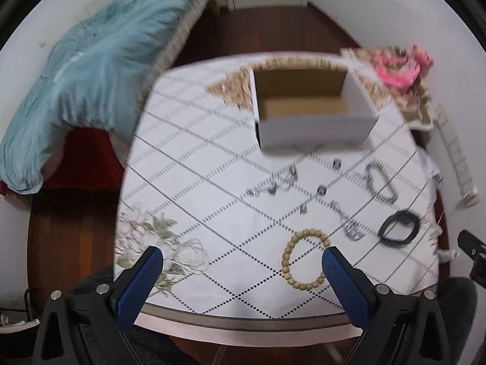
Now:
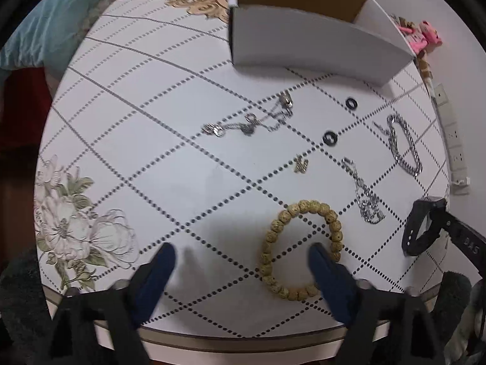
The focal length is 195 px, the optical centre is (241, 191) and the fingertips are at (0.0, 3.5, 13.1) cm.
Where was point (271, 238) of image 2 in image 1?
[287, 251]
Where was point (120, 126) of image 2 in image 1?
[194, 189]
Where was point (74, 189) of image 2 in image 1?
[160, 226]
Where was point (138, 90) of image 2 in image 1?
[202, 165]
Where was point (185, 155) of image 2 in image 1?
[237, 207]
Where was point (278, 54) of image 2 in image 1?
[286, 140]
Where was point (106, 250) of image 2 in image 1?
[185, 264]
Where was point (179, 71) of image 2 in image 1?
[227, 154]
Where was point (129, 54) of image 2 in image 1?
[189, 136]
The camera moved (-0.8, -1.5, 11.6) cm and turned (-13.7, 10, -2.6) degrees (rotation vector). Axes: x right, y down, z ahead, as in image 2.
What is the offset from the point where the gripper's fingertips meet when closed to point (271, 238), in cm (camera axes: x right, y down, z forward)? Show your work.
In image 1: (287, 251)
Lens distortion: too large to triangulate
Depth by eye ≈ 14.0 cm
Right of the camera = (x - centre x) · depth / focal length = (271 - 241) · 14.0 / 195 = 2.2 cm
Down from the camera = (y - centre y) · depth / focal length = (238 - 191) · 14.0 / 195 = 3.4 cm
From the fingertips = (right, down, depth) - fingertips = (2.2, 3.4, 14.0) - (0.0, 3.5, 13.1) = (2.2, -0.1, 0.9) cm
Is that point where the fingertips would close? maybe
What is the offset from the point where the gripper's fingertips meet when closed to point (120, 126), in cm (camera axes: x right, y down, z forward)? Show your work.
In image 1: (194, 189)
Lens distortion: too large to triangulate
Depth by eye ≈ 14.6 cm
Right of the camera ≈ -11.1 cm
Down from the camera ≈ -6.0 cm
From the fingertips = (right, down, depth) - fingertips = (-11.1, -6.0, 14.6) - (0.0, 3.5, 13.1) = (-11.1, -9.5, 1.5) cm
Is that point where the fingertips would close? no
